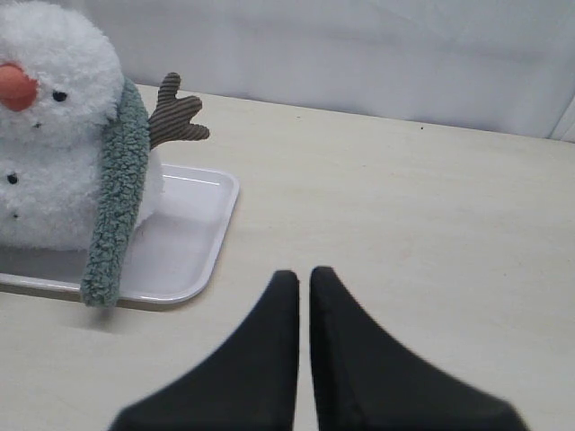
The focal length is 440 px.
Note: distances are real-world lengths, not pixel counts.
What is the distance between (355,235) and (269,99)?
343 mm

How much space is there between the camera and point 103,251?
30.5cm

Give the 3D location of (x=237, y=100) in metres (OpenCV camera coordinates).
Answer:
(-0.076, -0.152, 0.690)

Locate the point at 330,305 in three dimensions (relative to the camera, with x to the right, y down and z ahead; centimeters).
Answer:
(0.9, 2.3, 9.3)

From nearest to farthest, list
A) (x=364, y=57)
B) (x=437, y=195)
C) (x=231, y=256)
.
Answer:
1. (x=231, y=256)
2. (x=437, y=195)
3. (x=364, y=57)

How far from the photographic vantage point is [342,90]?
0.69 m

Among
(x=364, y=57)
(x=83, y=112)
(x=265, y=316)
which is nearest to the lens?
(x=265, y=316)

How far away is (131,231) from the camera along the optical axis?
0.32 m

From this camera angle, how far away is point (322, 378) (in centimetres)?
9.1

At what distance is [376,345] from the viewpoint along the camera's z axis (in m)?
0.08

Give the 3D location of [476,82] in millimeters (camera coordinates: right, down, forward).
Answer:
(280, -171, 659)

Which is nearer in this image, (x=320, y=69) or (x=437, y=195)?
(x=437, y=195)

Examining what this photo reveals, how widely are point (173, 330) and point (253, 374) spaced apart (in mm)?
277

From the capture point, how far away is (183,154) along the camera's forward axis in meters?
0.54

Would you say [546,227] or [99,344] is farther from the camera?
[546,227]

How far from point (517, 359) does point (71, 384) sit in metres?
0.32

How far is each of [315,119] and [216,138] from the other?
0.539 ft

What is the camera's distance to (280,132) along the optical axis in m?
0.61

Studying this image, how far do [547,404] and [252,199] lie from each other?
1.002 ft

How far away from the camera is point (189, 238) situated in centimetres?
40.9

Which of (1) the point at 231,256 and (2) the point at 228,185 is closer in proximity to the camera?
(1) the point at 231,256

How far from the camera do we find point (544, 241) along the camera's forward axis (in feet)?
1.53

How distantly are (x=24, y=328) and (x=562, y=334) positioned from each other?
412 mm
